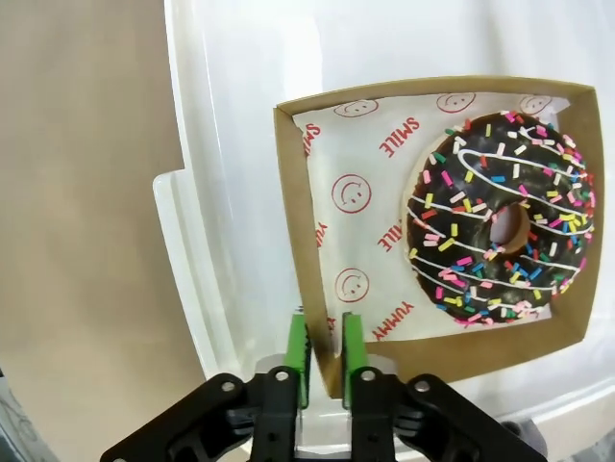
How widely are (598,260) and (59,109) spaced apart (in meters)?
0.300

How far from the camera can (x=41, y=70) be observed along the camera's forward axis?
0.150m

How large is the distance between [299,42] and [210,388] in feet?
0.464

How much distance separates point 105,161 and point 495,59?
207mm

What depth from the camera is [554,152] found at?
0.357 feet

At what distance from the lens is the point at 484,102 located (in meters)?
0.133

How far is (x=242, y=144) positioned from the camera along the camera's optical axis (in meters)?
0.150

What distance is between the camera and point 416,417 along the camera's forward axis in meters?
0.093

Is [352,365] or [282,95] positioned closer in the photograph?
[352,365]

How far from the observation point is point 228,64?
14.1cm

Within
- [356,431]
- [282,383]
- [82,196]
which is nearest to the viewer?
[356,431]

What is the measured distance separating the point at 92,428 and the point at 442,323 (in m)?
0.291

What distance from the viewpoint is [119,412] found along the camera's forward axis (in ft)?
0.713

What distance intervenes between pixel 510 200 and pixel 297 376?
10.1 centimetres

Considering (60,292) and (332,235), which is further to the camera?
(60,292)

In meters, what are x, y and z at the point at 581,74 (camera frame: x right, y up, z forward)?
(0.149, 0.089, 0.130)

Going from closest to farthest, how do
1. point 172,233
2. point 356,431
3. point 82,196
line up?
point 356,431, point 172,233, point 82,196

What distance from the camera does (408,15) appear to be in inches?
5.15

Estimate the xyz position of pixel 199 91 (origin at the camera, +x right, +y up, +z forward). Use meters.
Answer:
(-0.049, 0.066, 0.141)

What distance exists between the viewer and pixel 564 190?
0.367 feet

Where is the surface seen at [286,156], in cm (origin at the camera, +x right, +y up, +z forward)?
(-0.8, 3.2, 13.2)

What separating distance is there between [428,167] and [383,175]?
0.030 metres

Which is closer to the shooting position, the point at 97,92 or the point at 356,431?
the point at 356,431
